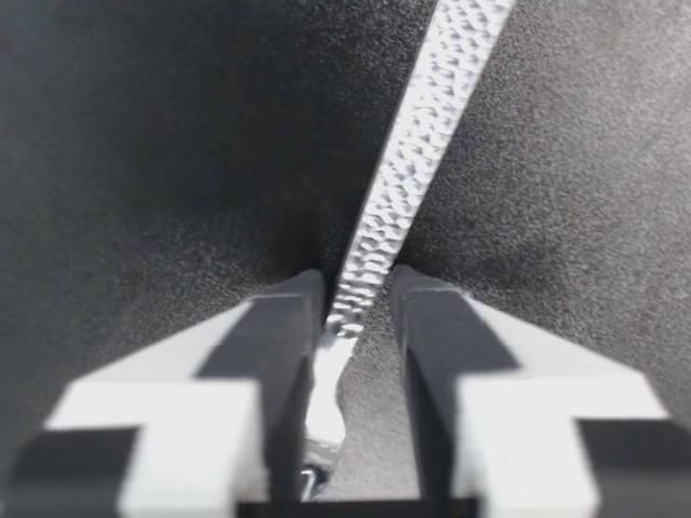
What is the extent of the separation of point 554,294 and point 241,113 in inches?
3.27

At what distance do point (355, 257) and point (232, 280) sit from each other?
0.035m

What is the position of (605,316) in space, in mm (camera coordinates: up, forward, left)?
(-15, 164, -57)

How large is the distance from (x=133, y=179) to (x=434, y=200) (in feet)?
0.223

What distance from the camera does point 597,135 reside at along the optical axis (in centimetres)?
15.1

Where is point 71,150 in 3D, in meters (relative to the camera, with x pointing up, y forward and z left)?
(0.023, 0.153, 0.066)

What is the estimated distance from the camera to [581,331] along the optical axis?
16.6 centimetres

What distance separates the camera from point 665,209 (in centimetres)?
15.6

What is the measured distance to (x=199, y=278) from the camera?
162 millimetres

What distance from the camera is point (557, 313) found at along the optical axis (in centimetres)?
16.4

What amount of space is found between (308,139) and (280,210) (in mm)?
18

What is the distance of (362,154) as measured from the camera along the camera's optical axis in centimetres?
15.3

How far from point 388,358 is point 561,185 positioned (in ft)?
0.190

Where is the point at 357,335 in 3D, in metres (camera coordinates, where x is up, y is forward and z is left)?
(-0.018, 0.153, 0.002)

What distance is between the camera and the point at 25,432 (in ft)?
0.573

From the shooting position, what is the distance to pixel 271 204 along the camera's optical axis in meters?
0.157

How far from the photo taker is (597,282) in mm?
162

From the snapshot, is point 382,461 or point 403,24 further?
point 382,461

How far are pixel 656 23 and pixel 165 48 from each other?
4.07 inches
